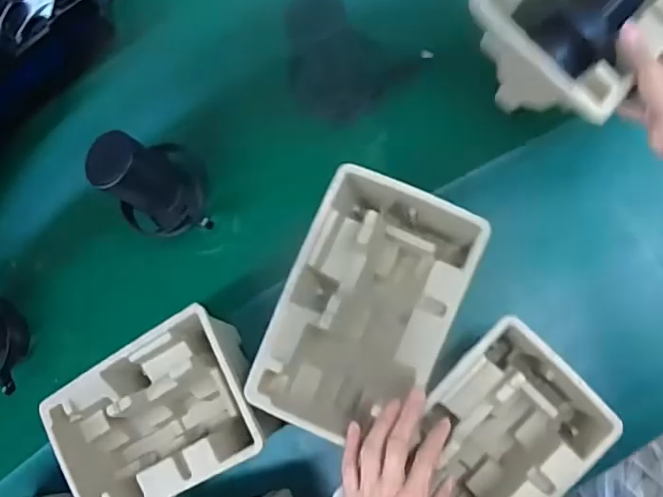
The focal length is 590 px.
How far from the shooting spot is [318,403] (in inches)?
21.67

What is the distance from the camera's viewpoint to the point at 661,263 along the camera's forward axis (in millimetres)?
547

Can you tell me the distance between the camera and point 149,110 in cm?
70.3

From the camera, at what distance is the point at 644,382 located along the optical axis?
1.791 feet

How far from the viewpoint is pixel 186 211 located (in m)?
0.61

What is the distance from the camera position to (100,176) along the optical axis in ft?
1.67

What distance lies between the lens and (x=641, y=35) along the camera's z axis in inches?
16.58

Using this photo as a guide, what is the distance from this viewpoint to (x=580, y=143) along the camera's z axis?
1.925ft
